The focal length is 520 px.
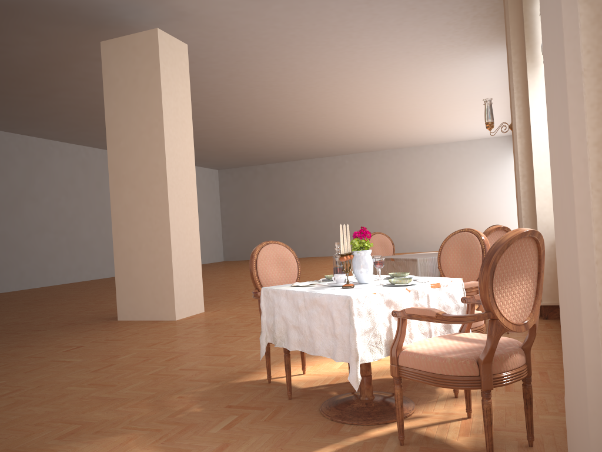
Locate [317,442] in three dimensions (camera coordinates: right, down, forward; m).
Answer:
(0.08, 0.97, 2.40)

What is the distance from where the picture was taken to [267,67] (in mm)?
9430

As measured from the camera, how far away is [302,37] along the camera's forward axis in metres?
8.10

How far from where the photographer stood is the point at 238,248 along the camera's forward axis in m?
22.6

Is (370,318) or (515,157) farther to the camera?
(515,157)

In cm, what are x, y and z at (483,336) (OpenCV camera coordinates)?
(85, 48, 243)

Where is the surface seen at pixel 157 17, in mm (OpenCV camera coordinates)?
(-1943, -2895, 7048)

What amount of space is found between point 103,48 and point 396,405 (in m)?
6.20

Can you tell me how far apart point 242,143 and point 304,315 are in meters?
14.7

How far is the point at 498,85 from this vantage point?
11.6m

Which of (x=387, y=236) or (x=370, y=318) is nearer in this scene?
(x=370, y=318)

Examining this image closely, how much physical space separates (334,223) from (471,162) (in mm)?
5665

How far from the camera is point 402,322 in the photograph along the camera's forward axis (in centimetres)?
226

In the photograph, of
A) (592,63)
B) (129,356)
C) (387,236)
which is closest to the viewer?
(592,63)

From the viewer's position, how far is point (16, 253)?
1317 centimetres

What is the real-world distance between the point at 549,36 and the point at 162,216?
5.57 m

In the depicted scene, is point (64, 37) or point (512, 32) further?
point (64, 37)

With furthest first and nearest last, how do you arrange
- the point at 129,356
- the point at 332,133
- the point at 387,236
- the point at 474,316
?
the point at 332,133, the point at 387,236, the point at 129,356, the point at 474,316

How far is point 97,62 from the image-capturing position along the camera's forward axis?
8.61 meters

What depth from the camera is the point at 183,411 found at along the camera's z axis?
9.74ft

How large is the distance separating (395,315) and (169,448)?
1.23 m

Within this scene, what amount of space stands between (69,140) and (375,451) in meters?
14.5

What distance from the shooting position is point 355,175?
67.7 ft
